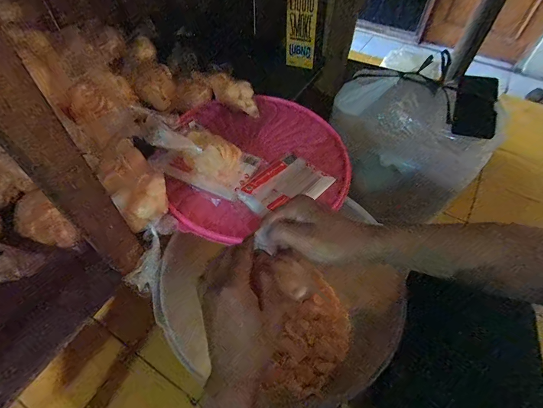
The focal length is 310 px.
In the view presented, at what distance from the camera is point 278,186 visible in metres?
0.49

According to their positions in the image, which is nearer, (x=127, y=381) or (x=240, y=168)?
(x=240, y=168)

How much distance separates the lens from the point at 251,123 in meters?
0.59

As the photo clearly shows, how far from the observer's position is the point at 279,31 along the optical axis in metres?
0.67

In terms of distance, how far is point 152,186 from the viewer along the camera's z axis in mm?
420

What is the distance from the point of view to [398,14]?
210.0cm

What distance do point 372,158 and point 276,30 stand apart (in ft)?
1.20

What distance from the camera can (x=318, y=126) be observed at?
1.941 ft

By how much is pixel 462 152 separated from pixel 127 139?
2.085 feet

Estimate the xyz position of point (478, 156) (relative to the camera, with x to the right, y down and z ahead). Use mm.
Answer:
(419, -96, 632)

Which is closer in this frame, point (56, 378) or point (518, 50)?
point (56, 378)

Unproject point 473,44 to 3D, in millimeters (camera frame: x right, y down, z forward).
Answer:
(547, -433, 843)

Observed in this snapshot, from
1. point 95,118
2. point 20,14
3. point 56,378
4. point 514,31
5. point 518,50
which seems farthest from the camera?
point 518,50

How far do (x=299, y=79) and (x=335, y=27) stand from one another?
0.419ft

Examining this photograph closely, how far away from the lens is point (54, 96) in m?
0.45

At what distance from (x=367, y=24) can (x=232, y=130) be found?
7.509 ft

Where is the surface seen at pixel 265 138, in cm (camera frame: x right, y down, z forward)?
(-1.1, -12.6, 58.7)

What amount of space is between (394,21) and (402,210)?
1.97 m

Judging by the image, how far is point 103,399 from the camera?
65.3 cm

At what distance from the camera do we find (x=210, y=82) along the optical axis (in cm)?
56.1

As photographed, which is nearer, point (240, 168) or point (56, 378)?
point (240, 168)

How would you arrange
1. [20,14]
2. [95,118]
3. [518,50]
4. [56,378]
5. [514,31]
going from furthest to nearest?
[518,50] → [514,31] → [56,378] → [20,14] → [95,118]

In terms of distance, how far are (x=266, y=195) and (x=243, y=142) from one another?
0.512 ft
